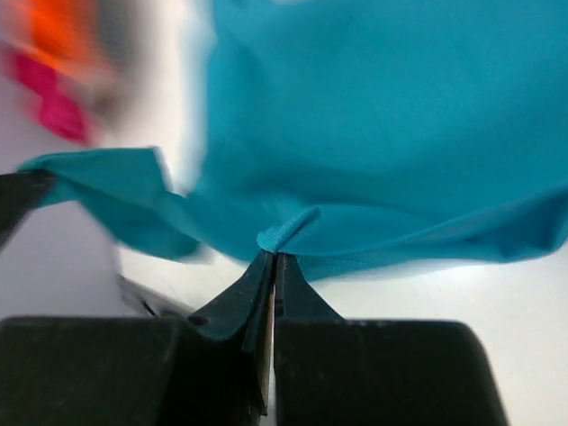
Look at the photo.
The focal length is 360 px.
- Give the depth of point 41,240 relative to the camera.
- about 72.8 cm
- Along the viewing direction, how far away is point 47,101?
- about 67.0 cm
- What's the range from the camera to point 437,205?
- about 30.3 cm
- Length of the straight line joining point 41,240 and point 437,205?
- about 76.3 cm
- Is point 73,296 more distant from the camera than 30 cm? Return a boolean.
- true
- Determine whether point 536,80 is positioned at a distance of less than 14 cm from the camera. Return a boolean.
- false
